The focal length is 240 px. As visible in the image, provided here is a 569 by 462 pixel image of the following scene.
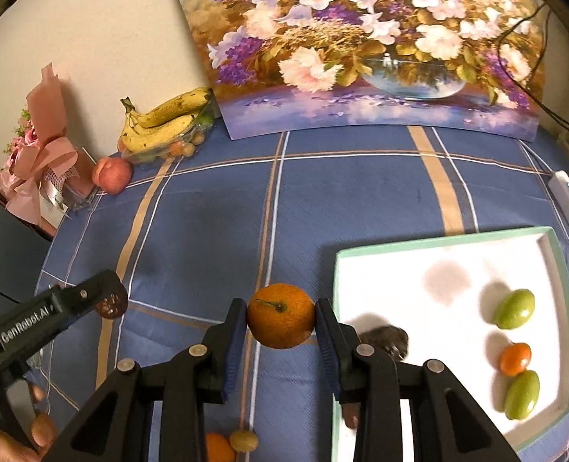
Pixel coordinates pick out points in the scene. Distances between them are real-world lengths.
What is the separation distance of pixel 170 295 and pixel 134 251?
0.360 ft

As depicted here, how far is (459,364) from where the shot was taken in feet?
0.487

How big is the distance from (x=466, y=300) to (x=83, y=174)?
2.332ft

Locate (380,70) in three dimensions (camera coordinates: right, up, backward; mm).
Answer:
(135, 226, -261)

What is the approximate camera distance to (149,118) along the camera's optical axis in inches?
14.48

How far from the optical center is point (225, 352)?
7.2 cm

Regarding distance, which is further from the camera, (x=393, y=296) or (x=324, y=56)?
(x=324, y=56)

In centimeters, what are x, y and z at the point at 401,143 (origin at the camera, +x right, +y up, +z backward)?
(16.4, 12.4, -29.3)

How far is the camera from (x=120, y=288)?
5.76 inches

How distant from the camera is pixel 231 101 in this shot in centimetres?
33.2

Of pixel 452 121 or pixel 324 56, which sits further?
pixel 452 121

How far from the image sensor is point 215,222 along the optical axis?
0.965 feet

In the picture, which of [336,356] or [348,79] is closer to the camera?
[336,356]

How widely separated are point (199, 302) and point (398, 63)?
40.1 cm

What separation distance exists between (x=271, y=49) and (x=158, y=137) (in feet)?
0.783

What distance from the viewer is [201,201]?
0.320 meters

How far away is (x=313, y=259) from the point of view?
0.240 meters
